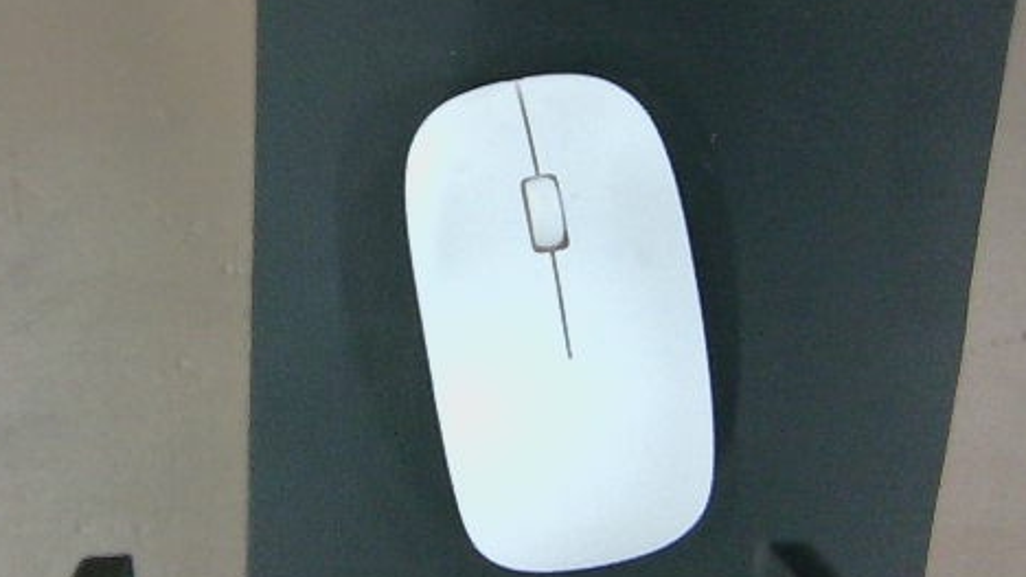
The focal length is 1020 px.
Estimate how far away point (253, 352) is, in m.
0.24
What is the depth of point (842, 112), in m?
0.23
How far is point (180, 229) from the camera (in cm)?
23.2
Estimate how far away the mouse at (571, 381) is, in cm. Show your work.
Physical span: about 11.1 cm
Opposite edges: (522, 80), (602, 565)
Span in pixels = sqrt((602 - 522)^2 + (565 - 80)^2) = 492 px
Distance from the camera = focal length * physical span / span in pixels = 1020 * 11.1 / 492 = 23.0 cm
